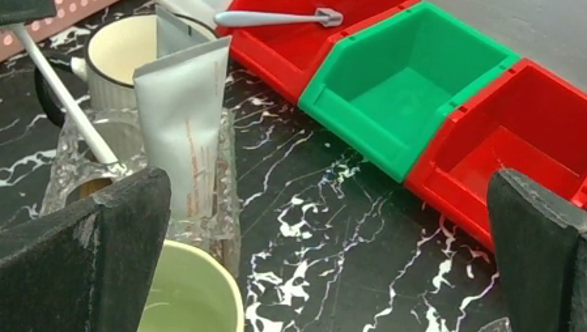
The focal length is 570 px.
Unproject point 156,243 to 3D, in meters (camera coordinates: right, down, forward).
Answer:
(-0.033, 0.019, 0.146)

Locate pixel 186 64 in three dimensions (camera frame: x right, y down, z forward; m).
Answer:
(-0.047, -0.045, 0.254)

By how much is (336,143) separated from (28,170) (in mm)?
249

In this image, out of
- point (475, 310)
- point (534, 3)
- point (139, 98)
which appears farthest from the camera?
point (534, 3)

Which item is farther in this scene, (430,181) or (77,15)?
(77,15)

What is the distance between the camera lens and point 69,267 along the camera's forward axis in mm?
103

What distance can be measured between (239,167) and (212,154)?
18.8 cm

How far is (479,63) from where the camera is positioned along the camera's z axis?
543 mm

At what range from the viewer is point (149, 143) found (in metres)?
0.272

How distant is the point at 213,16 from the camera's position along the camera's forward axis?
1.712ft

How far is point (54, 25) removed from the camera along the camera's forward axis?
0.564 meters

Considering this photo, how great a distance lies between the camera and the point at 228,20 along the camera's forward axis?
53.0cm

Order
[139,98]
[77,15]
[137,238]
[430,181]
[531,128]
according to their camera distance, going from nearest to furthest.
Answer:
1. [137,238]
2. [139,98]
3. [430,181]
4. [531,128]
5. [77,15]

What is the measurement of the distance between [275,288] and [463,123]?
196 mm

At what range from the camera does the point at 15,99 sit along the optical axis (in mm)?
506

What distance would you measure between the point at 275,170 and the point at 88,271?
0.376 meters

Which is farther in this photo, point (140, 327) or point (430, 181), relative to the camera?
point (430, 181)

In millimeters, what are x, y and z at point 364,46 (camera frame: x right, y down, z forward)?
(65, -110, 511)

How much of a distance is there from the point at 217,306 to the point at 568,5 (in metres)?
0.536

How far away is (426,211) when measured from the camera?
0.472 metres

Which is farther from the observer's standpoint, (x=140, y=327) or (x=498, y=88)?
(x=498, y=88)

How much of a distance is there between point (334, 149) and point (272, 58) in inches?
4.04

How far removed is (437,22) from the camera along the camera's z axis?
55.5 centimetres
